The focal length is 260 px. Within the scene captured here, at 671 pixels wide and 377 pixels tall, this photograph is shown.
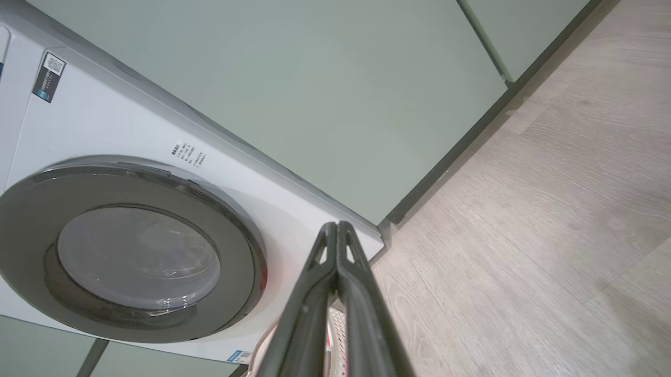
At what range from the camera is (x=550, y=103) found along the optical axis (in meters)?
0.547

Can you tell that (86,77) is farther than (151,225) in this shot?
No

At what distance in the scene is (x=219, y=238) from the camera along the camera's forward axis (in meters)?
0.514

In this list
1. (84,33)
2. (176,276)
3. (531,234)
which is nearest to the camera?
(84,33)

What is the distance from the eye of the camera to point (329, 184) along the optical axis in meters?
0.555

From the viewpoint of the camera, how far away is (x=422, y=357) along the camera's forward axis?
0.503 meters

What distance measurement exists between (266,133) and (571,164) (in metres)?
0.567

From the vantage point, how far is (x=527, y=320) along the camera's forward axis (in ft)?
1.325

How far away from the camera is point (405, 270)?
0.637m

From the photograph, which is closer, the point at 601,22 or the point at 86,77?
the point at 86,77

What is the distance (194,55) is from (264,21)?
0.389 feet

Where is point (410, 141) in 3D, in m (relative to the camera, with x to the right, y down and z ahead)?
(0.159, -0.148, 0.549)

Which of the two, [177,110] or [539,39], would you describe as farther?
[539,39]

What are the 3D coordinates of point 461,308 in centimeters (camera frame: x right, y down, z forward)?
(24.2, 19.0, 49.3)

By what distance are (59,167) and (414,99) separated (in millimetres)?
610

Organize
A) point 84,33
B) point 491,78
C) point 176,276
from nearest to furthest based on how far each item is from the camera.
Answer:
point 84,33 → point 491,78 → point 176,276

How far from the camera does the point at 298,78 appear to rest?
1.421 feet

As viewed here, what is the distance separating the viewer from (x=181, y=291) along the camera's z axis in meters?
0.645

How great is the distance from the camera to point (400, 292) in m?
0.619

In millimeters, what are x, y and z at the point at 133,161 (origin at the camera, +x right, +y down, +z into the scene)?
(-342, -84, 422)

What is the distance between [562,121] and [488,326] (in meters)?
0.443

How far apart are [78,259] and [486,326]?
0.816m

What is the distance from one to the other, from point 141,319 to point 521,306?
80.0 centimetres
